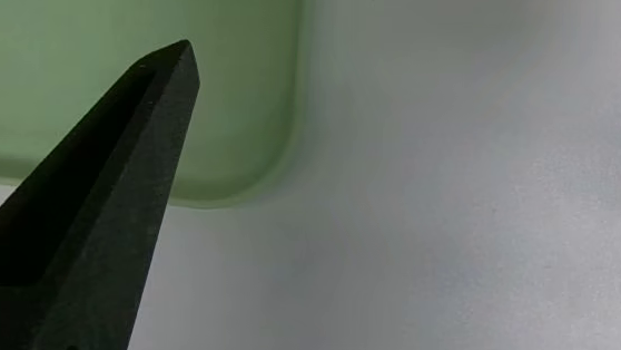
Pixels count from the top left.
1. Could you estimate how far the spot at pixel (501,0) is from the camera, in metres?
about 0.230 m
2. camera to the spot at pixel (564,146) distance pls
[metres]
about 0.233 m
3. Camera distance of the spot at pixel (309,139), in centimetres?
about 25.3 cm
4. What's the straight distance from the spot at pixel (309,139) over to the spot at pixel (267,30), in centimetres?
about 4.0 cm
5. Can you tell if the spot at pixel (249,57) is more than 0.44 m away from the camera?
no
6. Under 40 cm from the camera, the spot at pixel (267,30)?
yes
